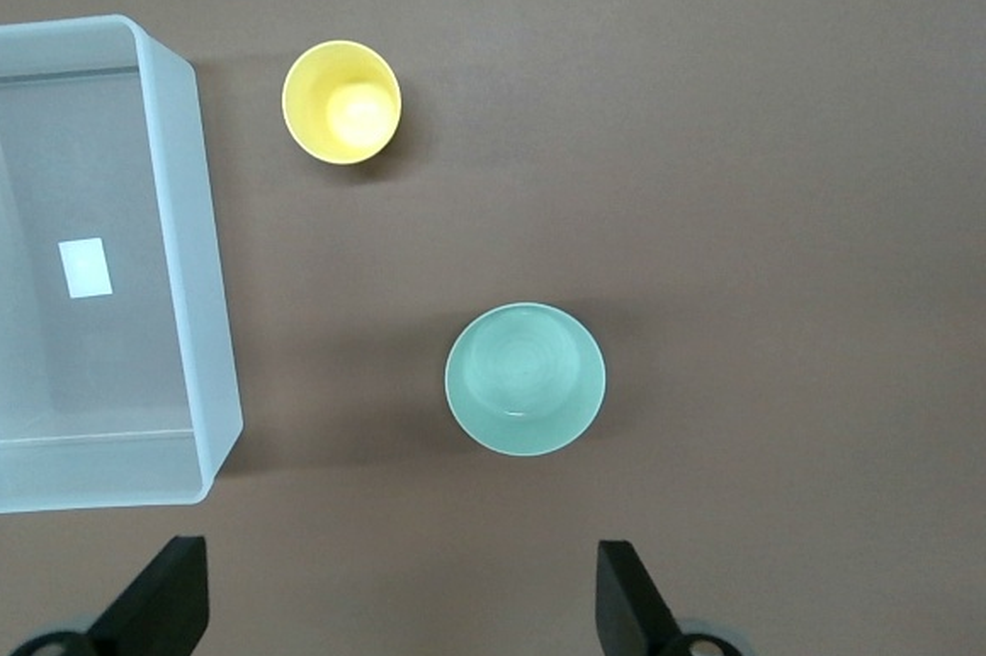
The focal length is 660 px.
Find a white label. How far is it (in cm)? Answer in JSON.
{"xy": [80, 255], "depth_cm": 53.2}
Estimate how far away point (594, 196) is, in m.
0.515
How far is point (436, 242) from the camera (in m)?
0.526
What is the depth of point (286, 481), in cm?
57.3
